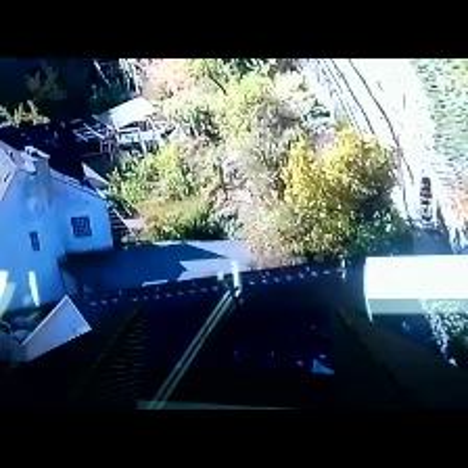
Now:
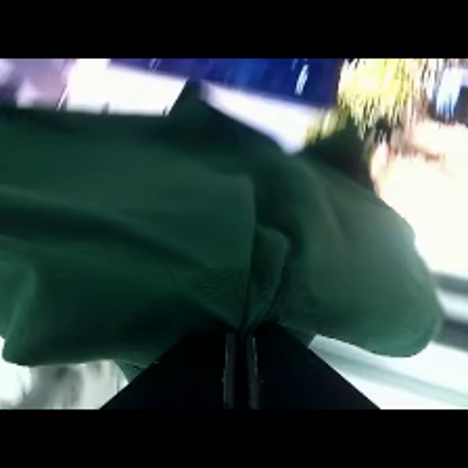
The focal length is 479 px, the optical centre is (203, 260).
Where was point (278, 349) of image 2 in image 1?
on the gripper
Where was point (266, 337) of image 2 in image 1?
on the gripper
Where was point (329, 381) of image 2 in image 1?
on the gripper
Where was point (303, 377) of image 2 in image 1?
on the gripper
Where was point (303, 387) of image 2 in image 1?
on the gripper
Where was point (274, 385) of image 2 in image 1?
on the gripper
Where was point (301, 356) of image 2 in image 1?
on the gripper
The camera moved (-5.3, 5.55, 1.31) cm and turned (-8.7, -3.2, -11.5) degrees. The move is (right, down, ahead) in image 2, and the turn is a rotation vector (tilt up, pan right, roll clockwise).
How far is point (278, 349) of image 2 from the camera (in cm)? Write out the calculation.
Match in image 1: it moves with the camera, so can't triangulate
Depth by eye ~ 13.4 cm
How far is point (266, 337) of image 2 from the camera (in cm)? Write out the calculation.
Match in image 1: it moves with the camera, so can't triangulate
Depth by eye ~ 14.4 cm
